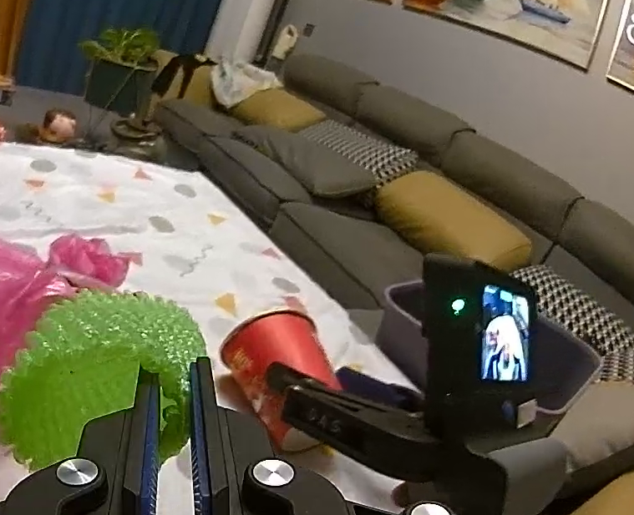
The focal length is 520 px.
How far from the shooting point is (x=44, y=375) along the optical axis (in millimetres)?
107

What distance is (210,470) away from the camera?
3.06 inches

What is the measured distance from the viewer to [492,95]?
7.611ft

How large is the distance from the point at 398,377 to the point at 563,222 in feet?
5.51

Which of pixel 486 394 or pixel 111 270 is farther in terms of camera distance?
pixel 111 270

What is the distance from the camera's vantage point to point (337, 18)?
3.08 m

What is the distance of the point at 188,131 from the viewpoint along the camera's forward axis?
237.9 centimetres

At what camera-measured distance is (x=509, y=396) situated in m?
0.22

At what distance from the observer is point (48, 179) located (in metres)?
0.53

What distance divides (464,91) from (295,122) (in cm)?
90.3

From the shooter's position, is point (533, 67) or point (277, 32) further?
point (277, 32)

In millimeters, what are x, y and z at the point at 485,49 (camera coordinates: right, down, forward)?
(909, -1012, 2335)

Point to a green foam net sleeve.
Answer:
(90, 366)

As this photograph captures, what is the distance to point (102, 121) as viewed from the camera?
4.158 ft

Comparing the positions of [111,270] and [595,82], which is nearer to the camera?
[111,270]

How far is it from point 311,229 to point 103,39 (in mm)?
926

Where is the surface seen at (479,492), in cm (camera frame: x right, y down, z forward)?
(7.1, 9.2, 18.4)

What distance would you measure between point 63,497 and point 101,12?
3526 millimetres
